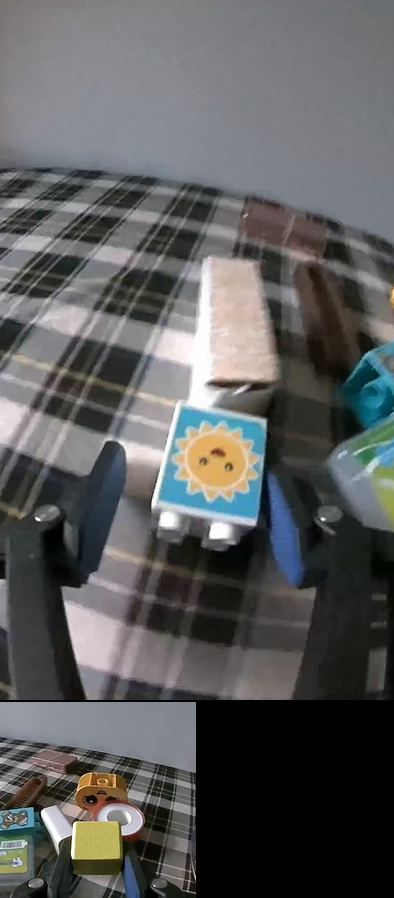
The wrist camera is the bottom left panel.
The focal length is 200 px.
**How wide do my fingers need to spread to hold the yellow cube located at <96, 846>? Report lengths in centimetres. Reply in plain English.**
Side to side, the width of the yellow cube located at <96, 846> is about 2.8 cm.

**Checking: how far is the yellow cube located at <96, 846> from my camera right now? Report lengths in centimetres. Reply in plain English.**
The range from the camera to the yellow cube located at <96, 846> is 10.5 cm.

